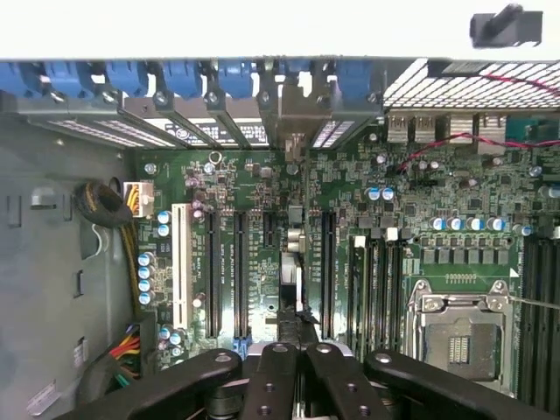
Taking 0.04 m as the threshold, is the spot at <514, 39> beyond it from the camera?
yes
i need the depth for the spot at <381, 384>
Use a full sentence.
The image puts the spot at <381, 384> at a depth of 0.095 m.
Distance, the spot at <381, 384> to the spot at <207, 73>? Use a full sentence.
The actual distance between the spot at <381, 384> and the spot at <207, 73> is close to 0.119 m.
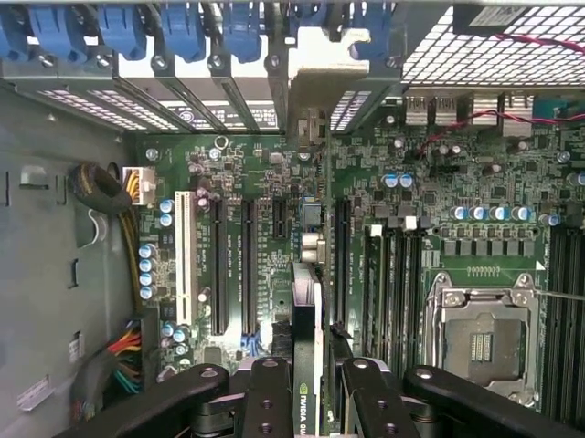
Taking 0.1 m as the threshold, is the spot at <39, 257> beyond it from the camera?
yes
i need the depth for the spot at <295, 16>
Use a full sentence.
The image puts the spot at <295, 16> at a depth of 0.118 m.
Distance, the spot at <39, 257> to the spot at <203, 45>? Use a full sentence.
The actual distance between the spot at <39, 257> and the spot at <203, 45> is close to 0.119 m.
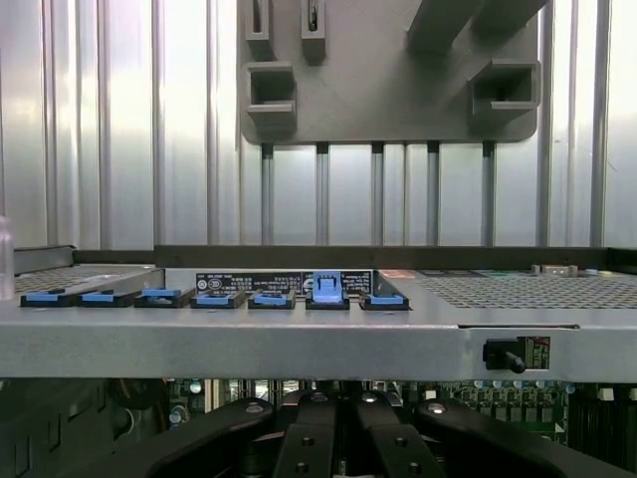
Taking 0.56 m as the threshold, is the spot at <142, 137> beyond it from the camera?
no
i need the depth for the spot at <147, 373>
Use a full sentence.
The image puts the spot at <147, 373> at a depth of 0.116 m.
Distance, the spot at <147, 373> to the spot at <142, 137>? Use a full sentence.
The actual distance between the spot at <147, 373> and the spot at <142, 137> is close to 0.215 m.
